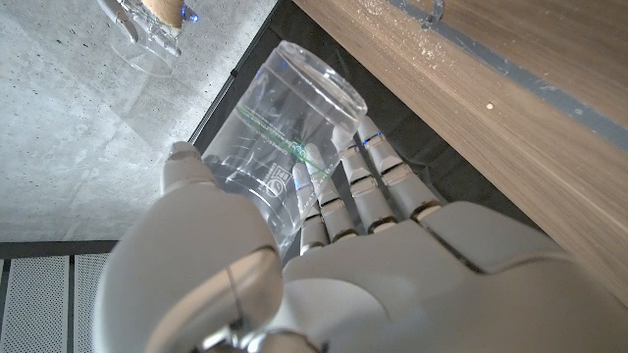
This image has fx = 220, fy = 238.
Taking depth into account, what's the distance between the spot at pixel [104, 105] and the spot at pixel [72, 307]? Answer in a sentence.
Answer: My estimate is 88.4 centimetres.
Given 50 centimetres, is the spot at pixel [98, 70] nearer the camera than that?
Answer: No
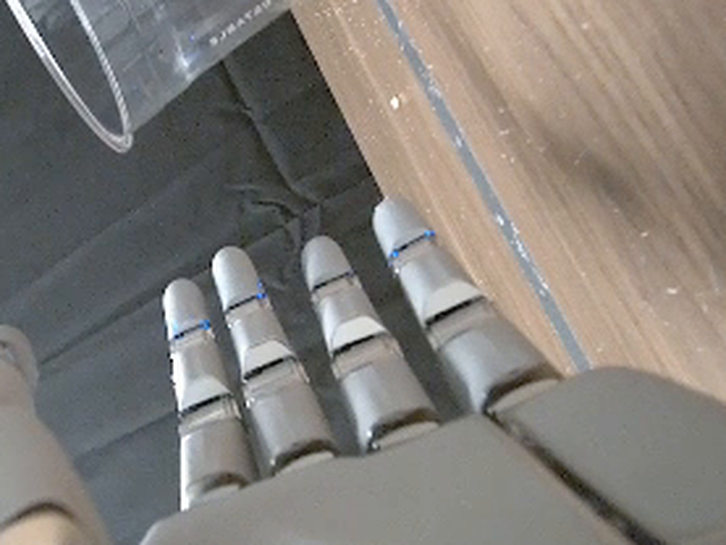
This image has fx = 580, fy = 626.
Taking depth into account, what's the distance between the spot at pixel [231, 161] and the spot at pixel [630, 389]? Answer in a sentence.
Answer: My estimate is 55.1 centimetres.
Given 17 centimetres, is the spot at pixel [420, 279] nearer the camera than that?
Answer: Yes
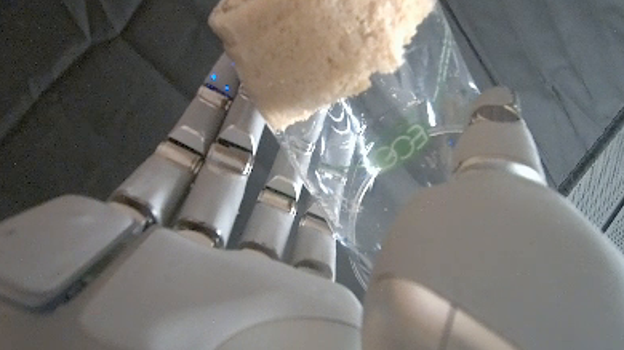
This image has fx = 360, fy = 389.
Taking depth into account, what's the distance between the spot at pixel [218, 87] and the spot at pixel [172, 61]? Answer in a sentence.
Answer: My estimate is 37.9 centimetres.
Given 25 centimetres, is the spot at pixel [26, 155] nearer the camera than that?
Answer: No
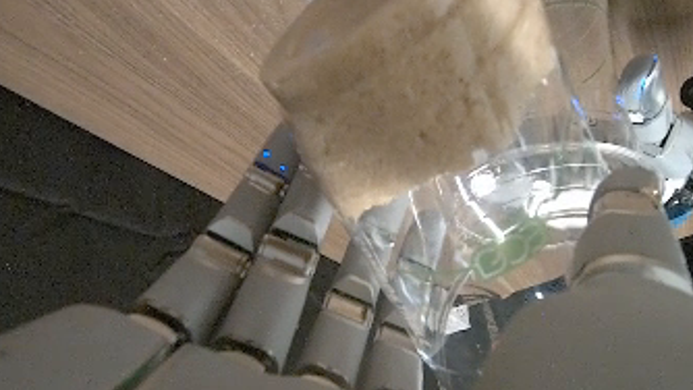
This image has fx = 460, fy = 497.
Taking depth into account, what's the distance between the spot at pixel [125, 214] and the spot at pixel [88, 104]? Answer in a sentence.
Answer: My estimate is 10.1 centimetres.
Given 80 centimetres, is the spot at pixel [164, 108] nearer the camera than that?
Answer: Yes
